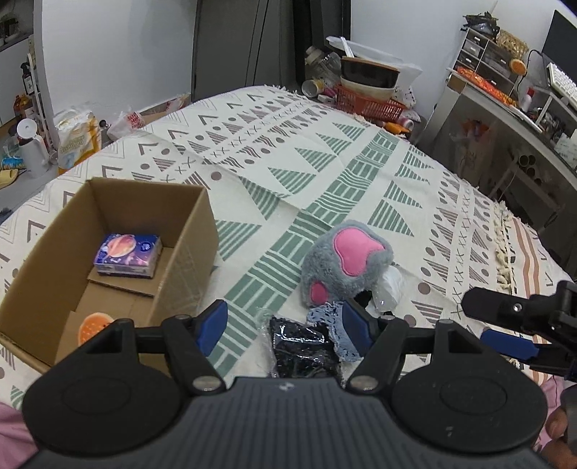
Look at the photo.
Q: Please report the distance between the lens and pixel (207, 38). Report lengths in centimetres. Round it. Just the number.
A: 119
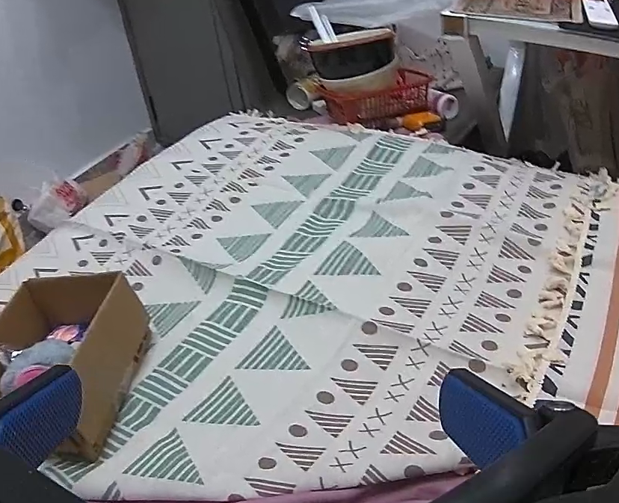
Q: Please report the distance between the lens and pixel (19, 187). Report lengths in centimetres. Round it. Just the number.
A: 167
